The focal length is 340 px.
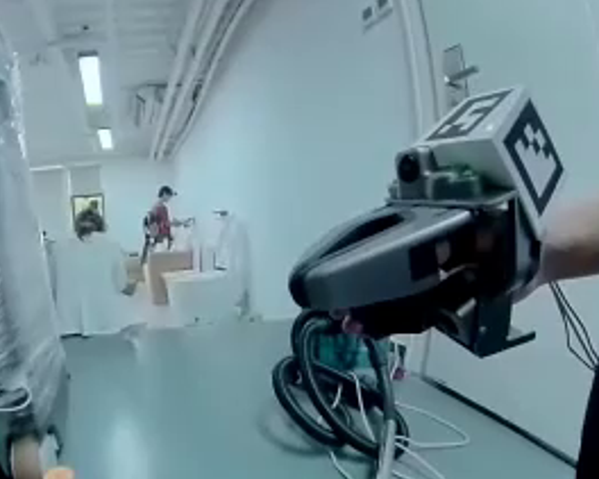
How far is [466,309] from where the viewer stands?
221 millimetres

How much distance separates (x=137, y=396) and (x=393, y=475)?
0.848 metres

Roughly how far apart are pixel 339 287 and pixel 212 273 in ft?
10.552

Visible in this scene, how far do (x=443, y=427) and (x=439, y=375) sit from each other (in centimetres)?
34.1

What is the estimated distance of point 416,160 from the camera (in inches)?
9.86

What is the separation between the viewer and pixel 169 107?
433.0 centimetres

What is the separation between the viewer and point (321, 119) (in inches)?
82.45

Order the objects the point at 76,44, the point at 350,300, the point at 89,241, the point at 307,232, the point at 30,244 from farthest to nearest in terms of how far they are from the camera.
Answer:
1. the point at 76,44
2. the point at 307,232
3. the point at 89,241
4. the point at 30,244
5. the point at 350,300

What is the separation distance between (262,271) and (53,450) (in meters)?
2.503

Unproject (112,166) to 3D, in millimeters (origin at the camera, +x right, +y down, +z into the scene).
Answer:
(-2921, -1345, 5169)

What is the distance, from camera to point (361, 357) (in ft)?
3.770

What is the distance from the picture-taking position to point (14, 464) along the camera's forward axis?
1.340 feet

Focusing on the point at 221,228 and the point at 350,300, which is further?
the point at 221,228

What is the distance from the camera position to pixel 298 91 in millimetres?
2306

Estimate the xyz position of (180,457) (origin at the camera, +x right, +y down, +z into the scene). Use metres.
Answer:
(-0.263, 0.537, 0.700)

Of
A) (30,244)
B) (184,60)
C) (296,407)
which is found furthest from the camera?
(184,60)

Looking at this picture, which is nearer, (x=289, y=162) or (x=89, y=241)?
(x=89, y=241)

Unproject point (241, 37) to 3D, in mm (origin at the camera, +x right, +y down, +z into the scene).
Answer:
(-390, -1824, 3057)

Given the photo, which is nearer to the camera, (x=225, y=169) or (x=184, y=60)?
(x=184, y=60)

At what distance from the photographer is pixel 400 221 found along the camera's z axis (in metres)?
0.241

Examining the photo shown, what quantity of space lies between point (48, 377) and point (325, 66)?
79.82 inches

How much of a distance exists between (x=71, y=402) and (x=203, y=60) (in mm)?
3433

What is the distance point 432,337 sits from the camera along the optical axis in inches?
53.94
